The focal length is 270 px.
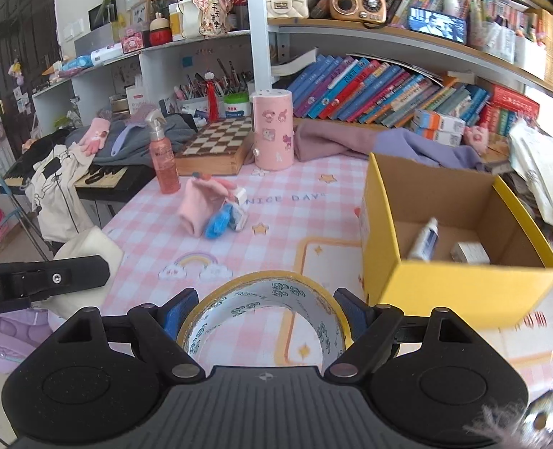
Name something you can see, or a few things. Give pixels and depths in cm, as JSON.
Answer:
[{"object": "yellow box", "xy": [453, 291], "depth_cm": 21.1}]

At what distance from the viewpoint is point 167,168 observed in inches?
18.83

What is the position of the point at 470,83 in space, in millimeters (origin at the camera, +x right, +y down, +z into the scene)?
(590, -426, 569)

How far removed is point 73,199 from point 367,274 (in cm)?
71.7

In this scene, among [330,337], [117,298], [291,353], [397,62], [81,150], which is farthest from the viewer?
[81,150]

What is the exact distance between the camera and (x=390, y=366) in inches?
2.16

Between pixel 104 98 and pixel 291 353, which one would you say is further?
pixel 104 98

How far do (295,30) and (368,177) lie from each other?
1.743ft

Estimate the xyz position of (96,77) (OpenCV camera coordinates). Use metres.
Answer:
(-0.772, -0.645, 0.843)

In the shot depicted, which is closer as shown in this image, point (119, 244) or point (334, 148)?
point (119, 244)

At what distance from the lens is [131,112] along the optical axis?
0.836 m

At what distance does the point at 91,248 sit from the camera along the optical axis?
13.2 cm

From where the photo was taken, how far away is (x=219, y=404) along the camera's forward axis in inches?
1.73

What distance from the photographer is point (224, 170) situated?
548 mm

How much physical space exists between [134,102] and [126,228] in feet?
2.105

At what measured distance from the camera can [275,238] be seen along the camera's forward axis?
402 mm

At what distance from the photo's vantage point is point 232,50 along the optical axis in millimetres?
815

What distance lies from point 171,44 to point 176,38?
30 mm
